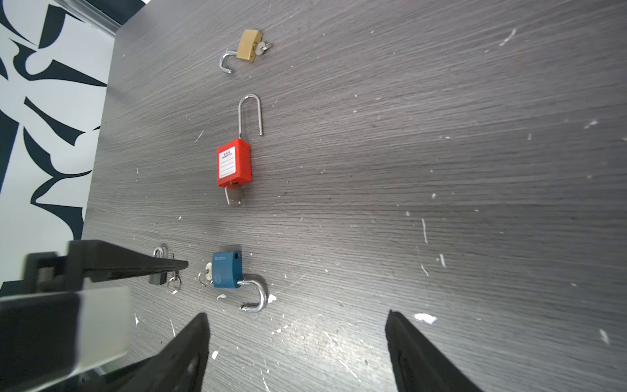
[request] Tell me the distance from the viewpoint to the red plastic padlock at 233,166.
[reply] 0.250 m
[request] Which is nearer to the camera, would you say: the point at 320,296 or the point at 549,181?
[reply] the point at 549,181
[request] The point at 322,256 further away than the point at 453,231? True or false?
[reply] true
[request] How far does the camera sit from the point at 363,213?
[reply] 0.188 m
